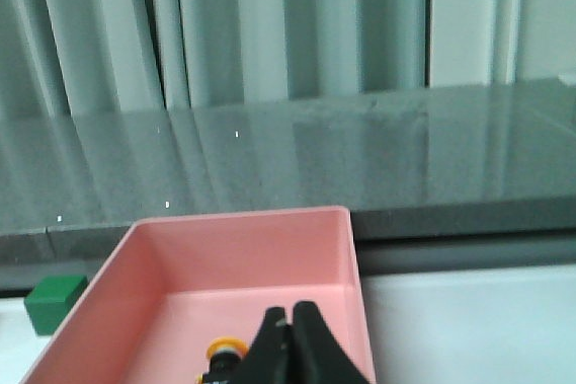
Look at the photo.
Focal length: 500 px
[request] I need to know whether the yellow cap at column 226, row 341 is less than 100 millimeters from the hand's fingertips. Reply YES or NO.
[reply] NO
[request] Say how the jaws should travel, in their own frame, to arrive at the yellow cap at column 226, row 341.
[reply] 61 millimeters to the left; 207 millimeters down; 288 millimeters forward
